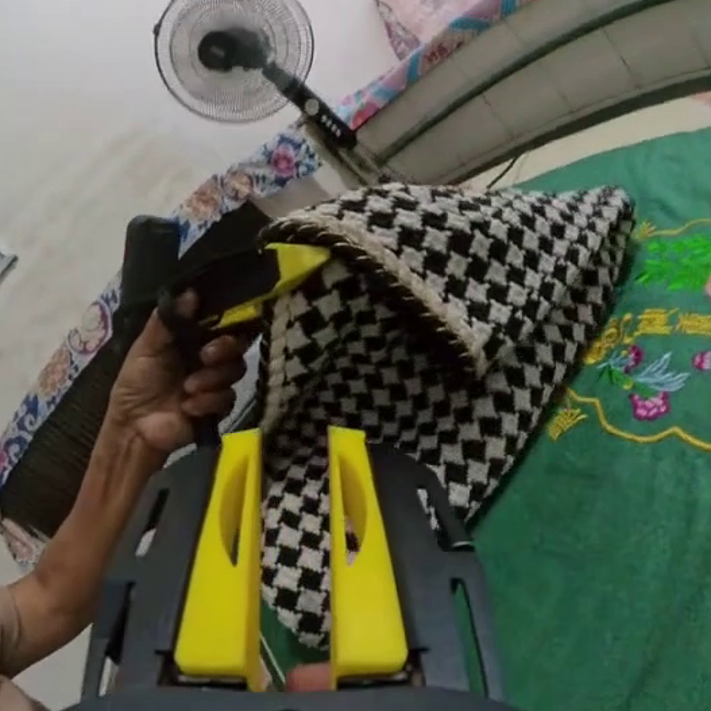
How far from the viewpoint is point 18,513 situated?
920mm

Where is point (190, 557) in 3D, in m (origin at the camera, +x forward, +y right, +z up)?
(0.067, -0.034, -0.042)

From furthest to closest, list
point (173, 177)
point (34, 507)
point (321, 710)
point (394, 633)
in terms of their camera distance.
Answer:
point (173, 177), point (34, 507), point (394, 633), point (321, 710)

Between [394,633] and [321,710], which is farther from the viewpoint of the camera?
[394,633]

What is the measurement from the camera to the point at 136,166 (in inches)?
49.86

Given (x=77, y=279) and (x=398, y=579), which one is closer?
(x=398, y=579)

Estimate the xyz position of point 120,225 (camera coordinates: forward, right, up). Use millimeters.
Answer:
(1228, -846, 529)

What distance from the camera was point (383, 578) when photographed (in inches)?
2.66

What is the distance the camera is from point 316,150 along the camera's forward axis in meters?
1.545

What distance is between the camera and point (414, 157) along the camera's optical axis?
56.72 inches

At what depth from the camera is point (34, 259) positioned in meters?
1.086

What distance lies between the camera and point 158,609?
2.12 inches

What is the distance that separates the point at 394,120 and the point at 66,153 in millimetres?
1271

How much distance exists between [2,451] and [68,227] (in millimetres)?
860

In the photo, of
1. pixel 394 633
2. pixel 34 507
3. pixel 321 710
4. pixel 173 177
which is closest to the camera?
pixel 321 710

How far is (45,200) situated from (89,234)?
25.6 centimetres

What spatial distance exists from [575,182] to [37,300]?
1.578 m

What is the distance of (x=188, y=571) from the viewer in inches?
2.50

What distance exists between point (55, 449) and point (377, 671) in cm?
140.9

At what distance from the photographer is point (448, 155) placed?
4.482 feet

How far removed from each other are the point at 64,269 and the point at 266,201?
0.804m

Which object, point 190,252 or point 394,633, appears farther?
point 190,252

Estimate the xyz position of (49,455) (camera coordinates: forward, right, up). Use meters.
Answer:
(0.984, -1.041, -0.292)
